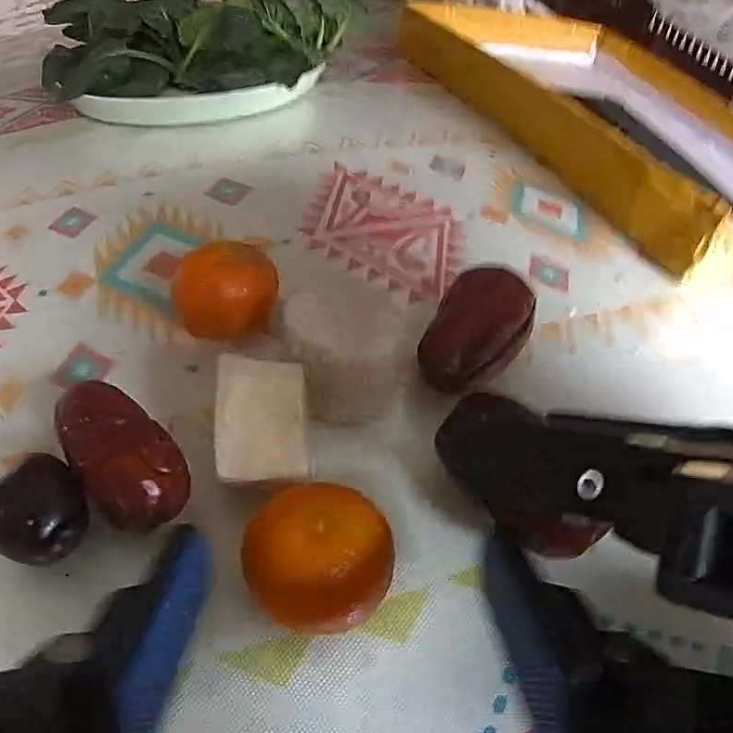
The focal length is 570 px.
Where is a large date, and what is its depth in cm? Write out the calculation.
Pixel: (478, 327)
Opposite edges: (438, 306), (514, 358)
Size in the image = √((514 - 438)² + (358 - 306)²) = 92 px
Actual size ≈ 2.8 cm
Distance = focal length × actual size / size in the image = 570 × 2.8 / 92 = 17.3 cm
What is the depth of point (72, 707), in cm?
6.5
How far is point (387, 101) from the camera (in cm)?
32.5
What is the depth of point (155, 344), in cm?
17.8
